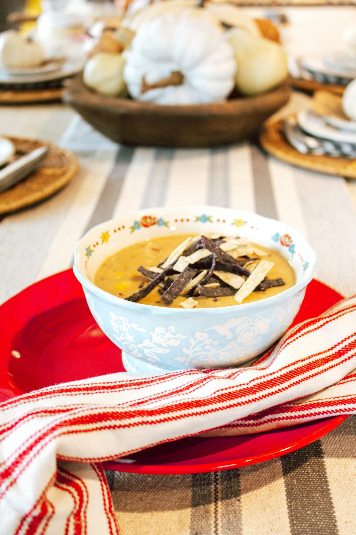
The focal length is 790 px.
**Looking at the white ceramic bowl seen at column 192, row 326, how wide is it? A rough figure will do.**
6 in.

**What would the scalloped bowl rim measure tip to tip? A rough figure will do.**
6 in.

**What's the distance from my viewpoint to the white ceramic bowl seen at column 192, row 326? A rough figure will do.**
21 in.

